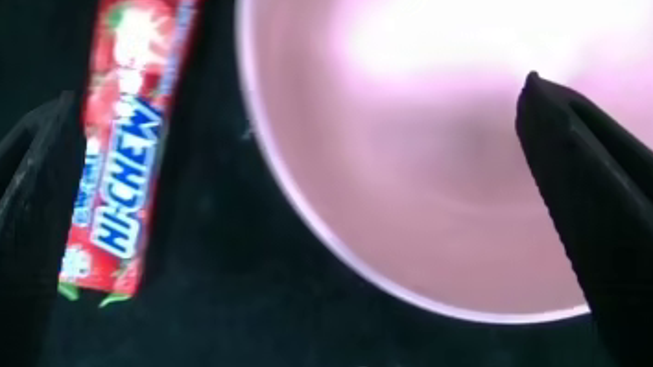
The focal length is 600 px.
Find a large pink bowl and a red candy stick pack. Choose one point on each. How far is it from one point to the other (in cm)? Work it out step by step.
Large pink bowl: at (522, 35), depth ~ 19.9 cm
Red candy stick pack: at (135, 165), depth ~ 18.1 cm
Difference across the image ~ 13.3 cm
Depth difference = 19.9 - 18.1 = 1.8 cm
Total distance = sqrt(difference across the image**2 + depth difference**2) = sqrt(13.3**2 + 1.8**2) = 13.4 cm
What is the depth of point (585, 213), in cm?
9.5
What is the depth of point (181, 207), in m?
0.20
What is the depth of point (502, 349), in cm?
22.9
